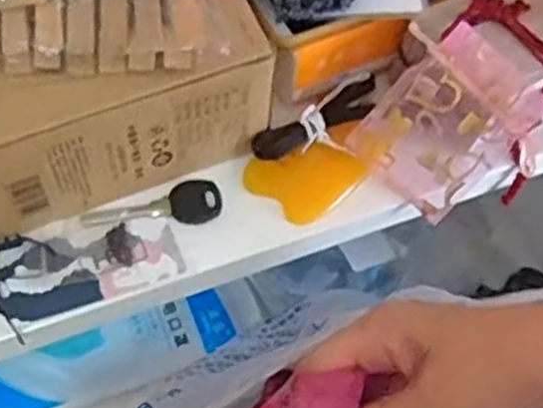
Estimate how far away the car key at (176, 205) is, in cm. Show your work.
Opposite edges: (83, 214), (219, 214)
Actual span: about 7.4 cm
Span in the image = 219 - 83 = 136 px
Focal length: about 780 px
Distance from the camera = focal length * actual span / span in the image = 780 * 7.4 / 136 = 42.4 cm
